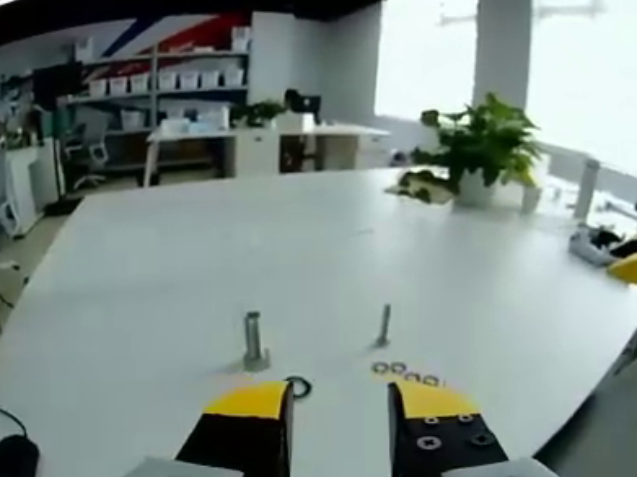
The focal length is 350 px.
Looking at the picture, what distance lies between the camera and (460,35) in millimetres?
2867

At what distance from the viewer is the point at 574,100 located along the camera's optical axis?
6.159 feet

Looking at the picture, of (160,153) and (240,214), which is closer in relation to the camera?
(240,214)

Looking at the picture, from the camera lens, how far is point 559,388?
0.312m

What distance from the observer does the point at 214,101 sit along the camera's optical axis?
502.6cm

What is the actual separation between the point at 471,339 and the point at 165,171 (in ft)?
16.228

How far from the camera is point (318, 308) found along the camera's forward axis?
48.7 centimetres

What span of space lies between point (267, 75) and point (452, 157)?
5.057 meters

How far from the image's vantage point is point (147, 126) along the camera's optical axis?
4.759m

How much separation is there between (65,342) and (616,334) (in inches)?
32.28

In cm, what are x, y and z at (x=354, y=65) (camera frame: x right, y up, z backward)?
(52.5, 262.6, -477.1)

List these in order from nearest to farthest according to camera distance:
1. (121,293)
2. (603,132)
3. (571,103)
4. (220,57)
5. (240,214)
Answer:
(121,293) → (240,214) → (603,132) → (571,103) → (220,57)

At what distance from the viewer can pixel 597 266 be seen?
61.4 cm

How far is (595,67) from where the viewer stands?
162.5cm

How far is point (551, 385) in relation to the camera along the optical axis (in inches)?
12.54

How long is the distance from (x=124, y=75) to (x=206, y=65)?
1.386m

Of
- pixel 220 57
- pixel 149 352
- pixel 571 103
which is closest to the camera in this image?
pixel 149 352

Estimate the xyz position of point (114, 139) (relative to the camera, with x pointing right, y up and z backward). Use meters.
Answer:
(-3.204, 1.520, -4.556)

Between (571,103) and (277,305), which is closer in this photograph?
(277,305)

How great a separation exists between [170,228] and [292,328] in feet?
1.485

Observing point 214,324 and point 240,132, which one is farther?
point 240,132

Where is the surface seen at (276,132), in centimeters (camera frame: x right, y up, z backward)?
(-39.5, 97.1, -305.9)

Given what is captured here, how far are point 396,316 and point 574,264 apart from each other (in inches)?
19.56
